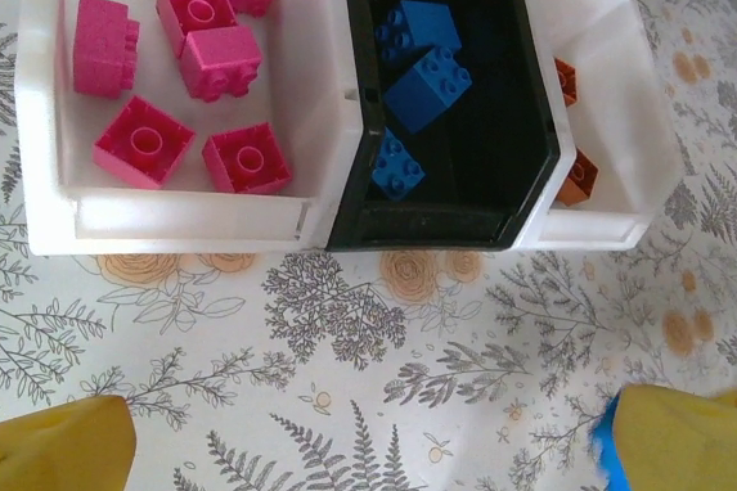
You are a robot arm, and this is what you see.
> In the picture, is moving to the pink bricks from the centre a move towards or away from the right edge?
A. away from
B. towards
A
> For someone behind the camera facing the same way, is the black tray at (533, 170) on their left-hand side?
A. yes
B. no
B
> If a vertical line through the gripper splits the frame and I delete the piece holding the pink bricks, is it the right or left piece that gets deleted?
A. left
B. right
A
